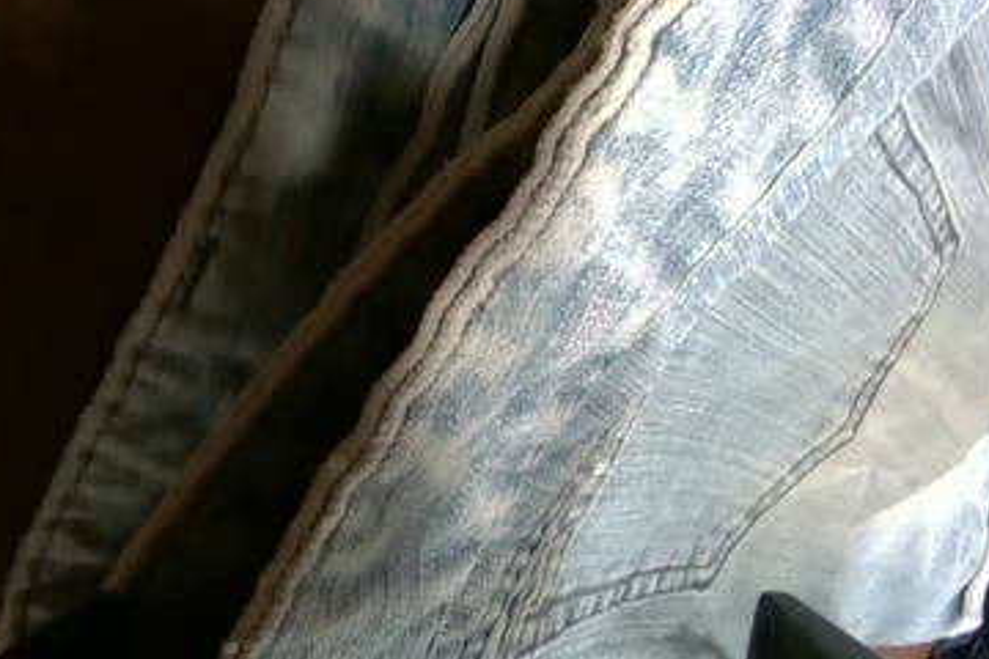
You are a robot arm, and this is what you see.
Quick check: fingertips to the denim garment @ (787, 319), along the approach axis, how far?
approx. 11.1 cm
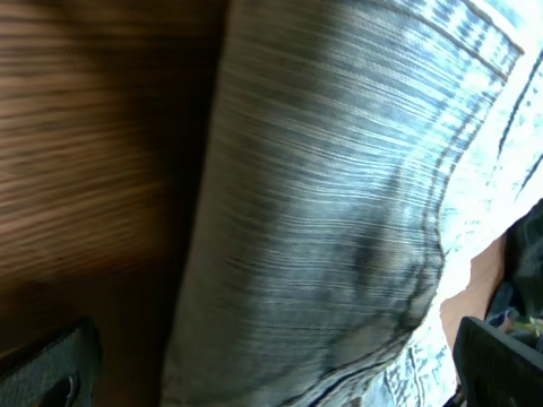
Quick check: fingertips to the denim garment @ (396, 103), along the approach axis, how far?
approx. 0.7 cm
